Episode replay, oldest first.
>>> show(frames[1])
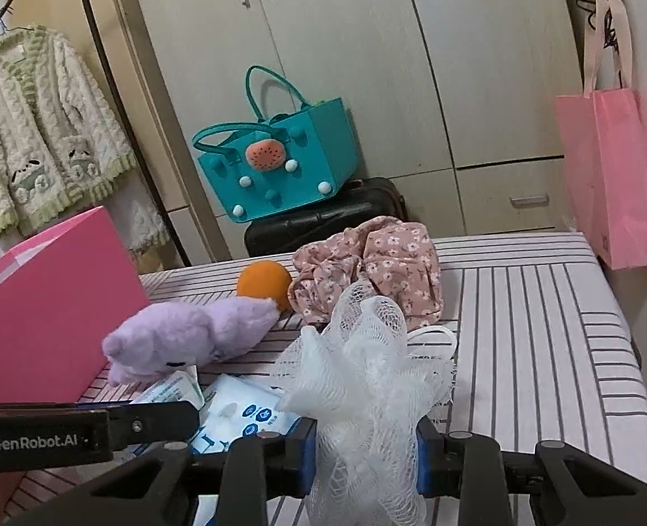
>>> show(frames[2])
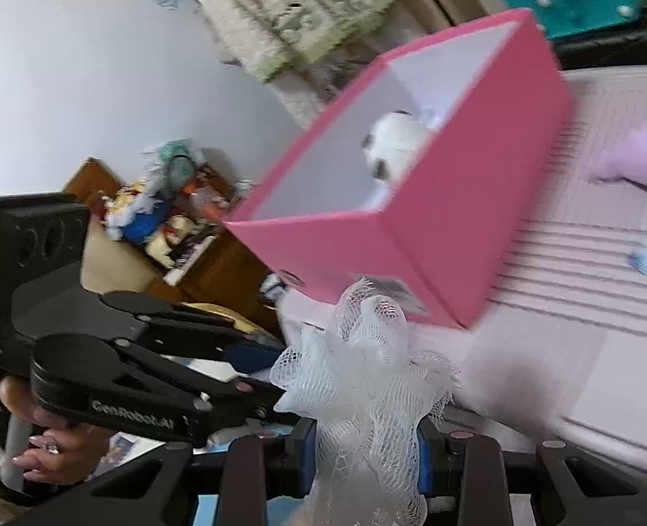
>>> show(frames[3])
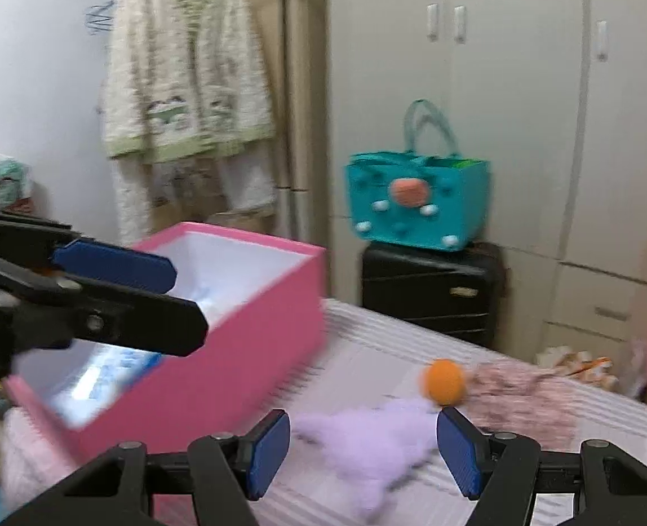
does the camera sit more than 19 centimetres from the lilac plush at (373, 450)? yes
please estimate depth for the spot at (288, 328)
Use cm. 36.8
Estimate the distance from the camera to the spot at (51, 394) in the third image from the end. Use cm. 24.5
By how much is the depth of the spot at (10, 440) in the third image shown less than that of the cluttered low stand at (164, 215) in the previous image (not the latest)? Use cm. 114.4
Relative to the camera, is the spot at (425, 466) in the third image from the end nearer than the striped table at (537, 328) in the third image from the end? yes
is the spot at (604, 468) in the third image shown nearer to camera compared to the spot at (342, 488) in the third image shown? yes
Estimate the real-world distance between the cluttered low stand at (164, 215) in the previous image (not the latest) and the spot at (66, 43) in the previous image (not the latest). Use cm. 87.9
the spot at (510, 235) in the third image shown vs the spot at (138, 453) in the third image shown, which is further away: spot at (510, 235) in the third image shown
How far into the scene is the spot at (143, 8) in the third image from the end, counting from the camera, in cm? 96.9
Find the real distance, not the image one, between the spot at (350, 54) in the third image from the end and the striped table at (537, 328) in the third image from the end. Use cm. 89.4
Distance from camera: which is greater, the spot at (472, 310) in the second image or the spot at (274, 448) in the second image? spot at (472, 310) in the second image
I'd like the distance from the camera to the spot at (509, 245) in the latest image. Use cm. 105.0
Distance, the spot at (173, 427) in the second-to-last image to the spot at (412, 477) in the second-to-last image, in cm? 9.1
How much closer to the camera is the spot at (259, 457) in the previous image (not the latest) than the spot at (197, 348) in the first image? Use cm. 12.9
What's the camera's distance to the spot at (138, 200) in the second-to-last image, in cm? 135.9
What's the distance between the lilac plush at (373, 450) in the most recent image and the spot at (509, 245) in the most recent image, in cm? 91.8
